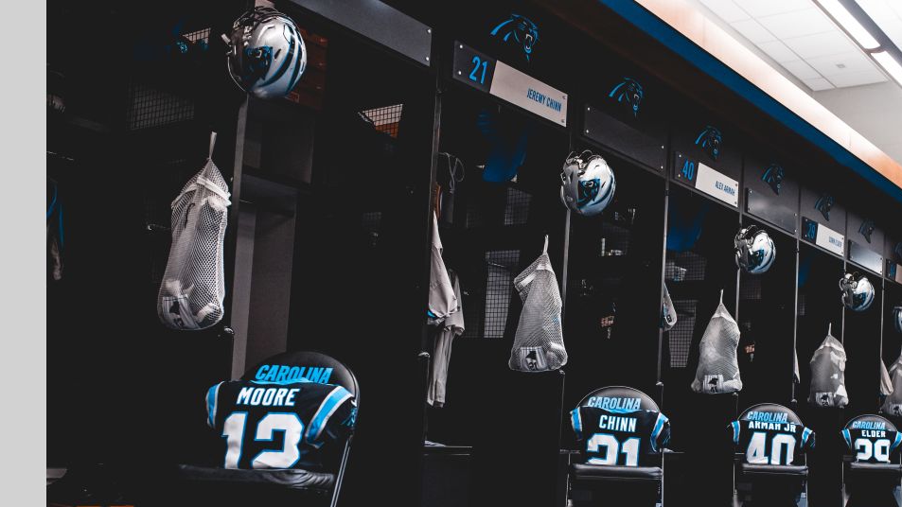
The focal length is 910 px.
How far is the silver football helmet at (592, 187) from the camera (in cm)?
439.8
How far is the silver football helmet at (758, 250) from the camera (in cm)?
594.1
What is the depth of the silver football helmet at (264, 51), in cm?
293.0
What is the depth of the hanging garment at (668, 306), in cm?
566.0
